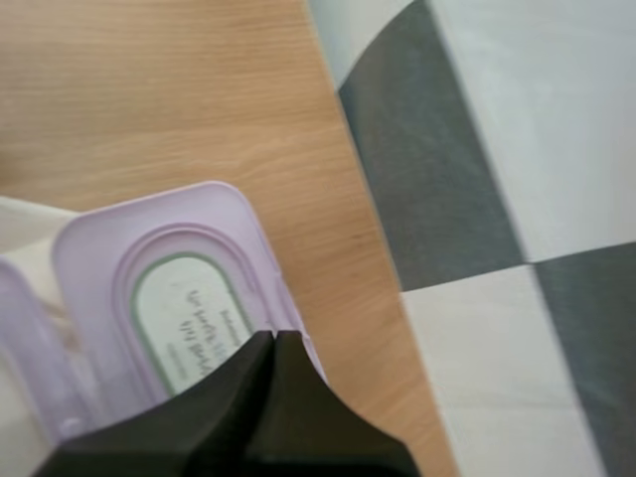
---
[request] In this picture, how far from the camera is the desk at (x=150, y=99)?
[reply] Maybe 20.2 cm.
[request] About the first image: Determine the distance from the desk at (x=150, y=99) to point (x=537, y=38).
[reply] Best guess: 19.1 cm.
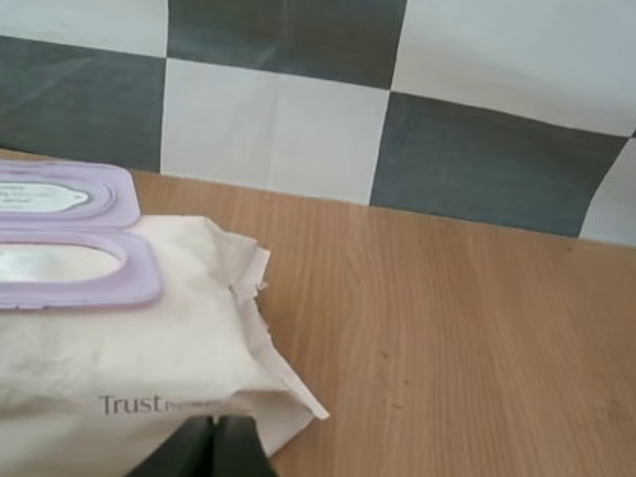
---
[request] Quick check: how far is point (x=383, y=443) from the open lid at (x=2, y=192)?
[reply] About 20.8 cm.
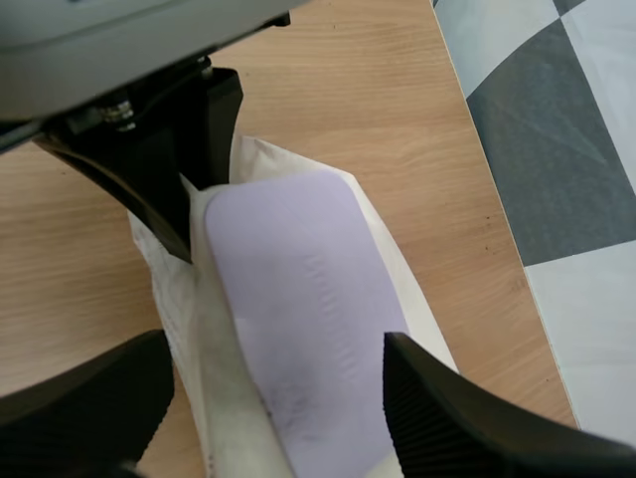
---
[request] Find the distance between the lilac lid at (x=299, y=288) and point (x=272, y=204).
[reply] Best guess: 3.4 cm.
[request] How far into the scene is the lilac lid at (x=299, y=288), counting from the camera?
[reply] Depth: 14.3 cm.
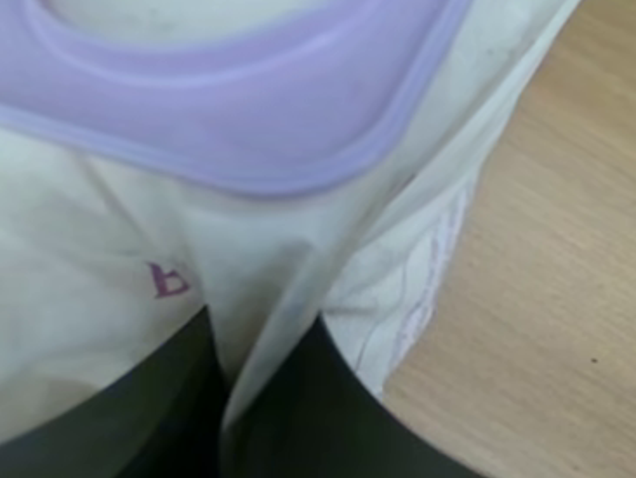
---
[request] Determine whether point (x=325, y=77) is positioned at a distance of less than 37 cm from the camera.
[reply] Yes
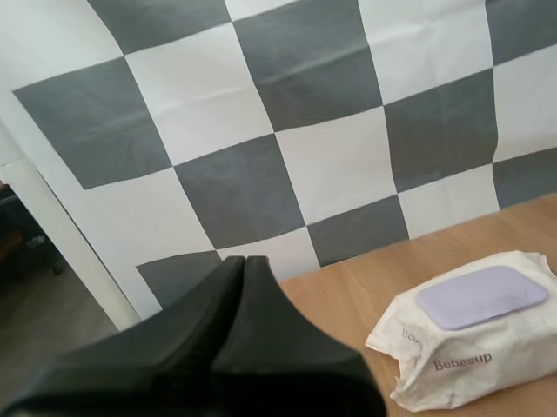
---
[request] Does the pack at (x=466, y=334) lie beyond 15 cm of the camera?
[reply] Yes
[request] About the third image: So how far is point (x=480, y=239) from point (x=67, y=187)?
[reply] It's about 27.2 cm.
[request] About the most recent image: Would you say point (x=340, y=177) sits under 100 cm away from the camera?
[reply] Yes
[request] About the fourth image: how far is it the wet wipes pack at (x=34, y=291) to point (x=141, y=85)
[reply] Just about 5.4 cm.
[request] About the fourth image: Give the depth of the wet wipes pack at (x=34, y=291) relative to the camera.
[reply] About 15.1 cm from the camera.
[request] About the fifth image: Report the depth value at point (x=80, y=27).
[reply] It's roughly 40.4 cm from the lens.
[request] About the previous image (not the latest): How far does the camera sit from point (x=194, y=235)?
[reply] Approximately 14.6 cm.
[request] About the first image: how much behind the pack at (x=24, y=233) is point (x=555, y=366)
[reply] Looks like 3.5 cm.
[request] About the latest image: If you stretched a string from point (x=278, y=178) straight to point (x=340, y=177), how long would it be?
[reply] About 9.5 cm, straight-line.
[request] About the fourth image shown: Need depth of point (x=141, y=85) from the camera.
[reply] Close to 16.5 cm.
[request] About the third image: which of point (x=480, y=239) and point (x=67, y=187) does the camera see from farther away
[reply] The more distant is point (x=480, y=239).
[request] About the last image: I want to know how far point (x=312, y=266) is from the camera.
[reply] Point (x=312, y=266) sits about 57.0 cm away.
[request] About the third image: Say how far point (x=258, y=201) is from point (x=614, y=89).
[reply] 24.6 cm or so.
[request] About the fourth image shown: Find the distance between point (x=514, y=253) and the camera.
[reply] That's 15.6 cm.
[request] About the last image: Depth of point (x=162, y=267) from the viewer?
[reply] Point (x=162, y=267) sits about 56.4 cm away.
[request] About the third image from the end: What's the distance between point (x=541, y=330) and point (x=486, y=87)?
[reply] Around 19.9 cm.
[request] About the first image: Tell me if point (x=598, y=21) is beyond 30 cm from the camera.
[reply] No
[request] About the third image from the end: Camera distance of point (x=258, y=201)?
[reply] It's roughly 14.3 cm from the lens.
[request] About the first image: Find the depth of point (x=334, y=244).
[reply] Depth: 24.0 cm.
